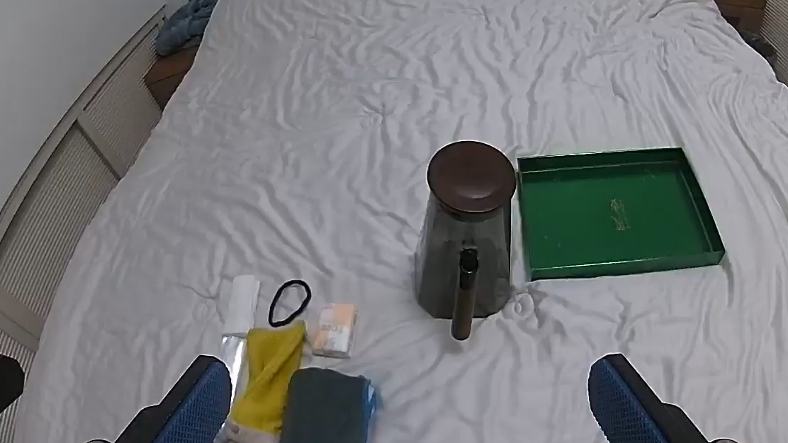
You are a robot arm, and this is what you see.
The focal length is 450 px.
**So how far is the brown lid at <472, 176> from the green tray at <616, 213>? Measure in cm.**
Close to 29.9 cm.

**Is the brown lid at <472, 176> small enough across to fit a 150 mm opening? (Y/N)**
Y

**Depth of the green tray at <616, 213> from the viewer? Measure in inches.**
23.9 in.

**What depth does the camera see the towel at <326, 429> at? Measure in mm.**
Close to 478 mm.

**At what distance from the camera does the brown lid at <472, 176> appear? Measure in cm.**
Maybe 43.4 cm.

